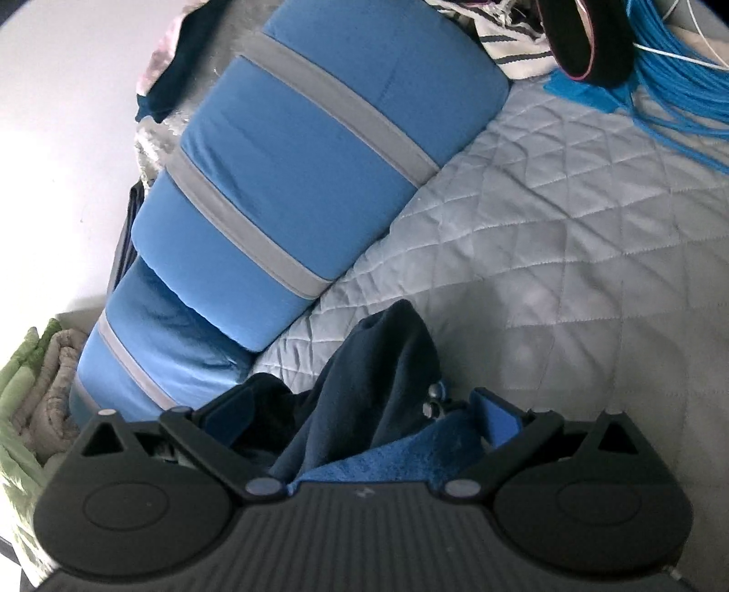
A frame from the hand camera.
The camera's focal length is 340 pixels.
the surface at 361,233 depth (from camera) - 0.434 m
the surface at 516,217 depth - 0.253 m
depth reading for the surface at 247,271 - 0.460 m
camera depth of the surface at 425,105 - 0.350 m
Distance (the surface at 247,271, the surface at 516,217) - 0.357 m
